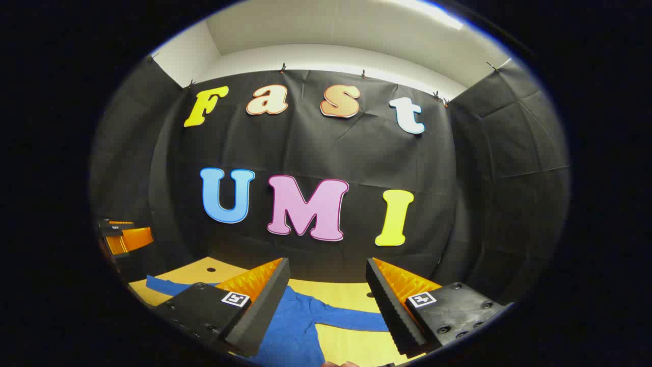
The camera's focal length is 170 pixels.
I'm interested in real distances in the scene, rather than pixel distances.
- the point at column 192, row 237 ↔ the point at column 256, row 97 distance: 101.3 cm
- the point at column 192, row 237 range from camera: 70.3 cm
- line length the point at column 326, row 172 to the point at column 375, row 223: 34.1 cm
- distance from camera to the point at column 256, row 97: 69.7 cm
